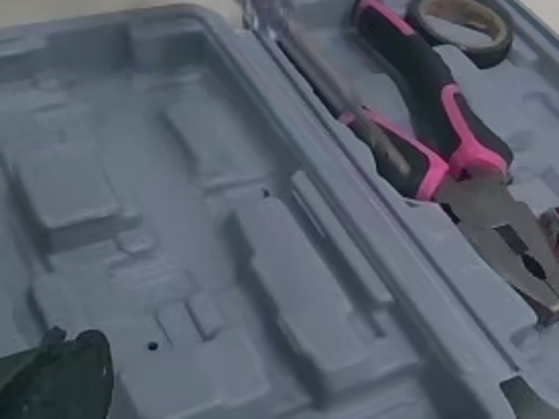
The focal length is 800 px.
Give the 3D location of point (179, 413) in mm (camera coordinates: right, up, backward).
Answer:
(-24, -49, -190)

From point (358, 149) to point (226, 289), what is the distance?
0.231 feet

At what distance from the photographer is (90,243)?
0.747ft

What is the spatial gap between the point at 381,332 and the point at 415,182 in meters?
0.061

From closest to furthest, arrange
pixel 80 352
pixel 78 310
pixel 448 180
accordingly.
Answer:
1. pixel 80 352
2. pixel 78 310
3. pixel 448 180

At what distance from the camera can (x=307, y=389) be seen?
0.674 feet

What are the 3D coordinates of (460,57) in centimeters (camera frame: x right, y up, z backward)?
(7.1, 5.9, -31.2)

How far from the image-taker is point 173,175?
0.255m

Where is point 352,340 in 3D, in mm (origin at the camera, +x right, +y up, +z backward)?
(20, -35, -213)

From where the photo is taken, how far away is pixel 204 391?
196mm

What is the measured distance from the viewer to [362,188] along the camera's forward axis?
251mm

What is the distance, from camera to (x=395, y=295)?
223mm

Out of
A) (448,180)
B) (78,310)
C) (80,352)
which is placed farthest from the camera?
(448,180)

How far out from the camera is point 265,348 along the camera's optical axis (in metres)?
0.212

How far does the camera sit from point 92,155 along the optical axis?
0.796 feet

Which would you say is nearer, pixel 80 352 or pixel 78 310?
pixel 80 352

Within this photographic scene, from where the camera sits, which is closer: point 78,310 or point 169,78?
point 78,310

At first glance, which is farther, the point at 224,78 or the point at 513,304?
the point at 224,78

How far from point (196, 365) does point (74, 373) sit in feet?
0.371

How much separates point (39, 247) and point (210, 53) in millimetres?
102

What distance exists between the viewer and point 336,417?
202 mm

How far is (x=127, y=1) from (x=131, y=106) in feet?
0.238

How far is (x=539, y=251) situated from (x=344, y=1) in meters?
0.138
